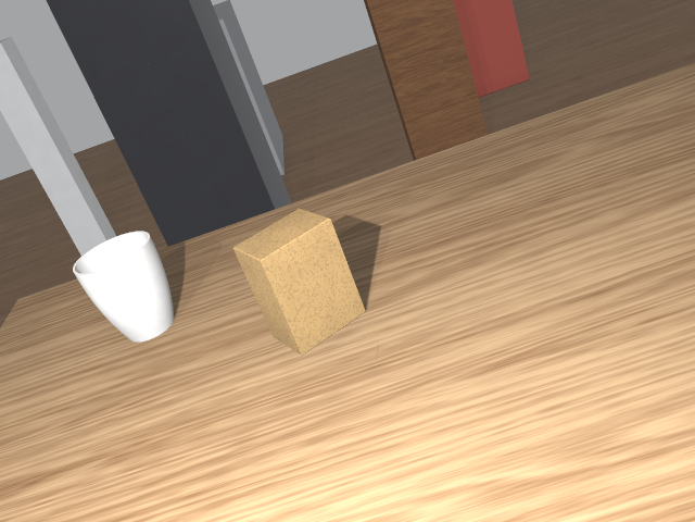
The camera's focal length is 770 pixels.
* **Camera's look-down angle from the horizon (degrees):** 26°
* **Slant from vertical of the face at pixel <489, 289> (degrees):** 90°
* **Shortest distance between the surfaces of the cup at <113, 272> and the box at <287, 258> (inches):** 4.7 inches
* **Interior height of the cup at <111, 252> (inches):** 3.0 inches
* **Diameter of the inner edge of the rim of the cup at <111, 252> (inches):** 2.8 inches
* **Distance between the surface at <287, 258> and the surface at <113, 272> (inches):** 7.2 inches
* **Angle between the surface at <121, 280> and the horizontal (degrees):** 87°
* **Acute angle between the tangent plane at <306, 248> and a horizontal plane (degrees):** 90°
